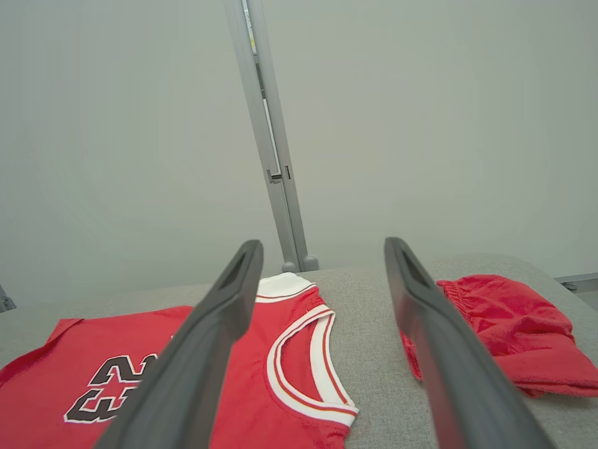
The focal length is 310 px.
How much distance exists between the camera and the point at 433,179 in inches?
28.81

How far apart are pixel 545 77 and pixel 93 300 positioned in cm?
103.3

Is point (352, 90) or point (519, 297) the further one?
point (352, 90)

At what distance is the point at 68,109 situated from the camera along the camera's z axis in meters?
0.747

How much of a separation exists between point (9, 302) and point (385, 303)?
121.0cm

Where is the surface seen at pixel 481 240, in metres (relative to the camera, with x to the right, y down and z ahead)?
(0.481, 0.042, 0.777)

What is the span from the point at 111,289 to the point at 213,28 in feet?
2.515

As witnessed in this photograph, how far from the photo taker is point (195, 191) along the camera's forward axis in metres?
0.791

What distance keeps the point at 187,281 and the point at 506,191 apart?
34.69 inches

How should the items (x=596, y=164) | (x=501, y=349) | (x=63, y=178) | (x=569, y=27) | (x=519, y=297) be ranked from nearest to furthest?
(x=501, y=349), (x=519, y=297), (x=569, y=27), (x=596, y=164), (x=63, y=178)

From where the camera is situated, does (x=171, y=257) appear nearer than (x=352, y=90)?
No

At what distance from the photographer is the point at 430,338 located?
0.070m

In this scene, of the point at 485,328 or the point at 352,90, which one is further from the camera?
the point at 352,90

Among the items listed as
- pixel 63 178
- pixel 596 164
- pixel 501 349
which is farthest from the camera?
pixel 63 178

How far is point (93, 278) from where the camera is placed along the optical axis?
92.0 centimetres

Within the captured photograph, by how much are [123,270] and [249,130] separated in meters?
0.557

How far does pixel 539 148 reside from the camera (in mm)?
682

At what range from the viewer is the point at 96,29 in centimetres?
67.8

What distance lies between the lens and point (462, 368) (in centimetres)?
6.1

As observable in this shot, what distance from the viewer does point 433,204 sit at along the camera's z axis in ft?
2.476

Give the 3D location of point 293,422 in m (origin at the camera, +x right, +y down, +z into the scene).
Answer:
(-0.005, 0.174, 0.267)

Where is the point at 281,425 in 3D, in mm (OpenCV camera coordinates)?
(-15, 175, 266)

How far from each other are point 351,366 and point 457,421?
285mm
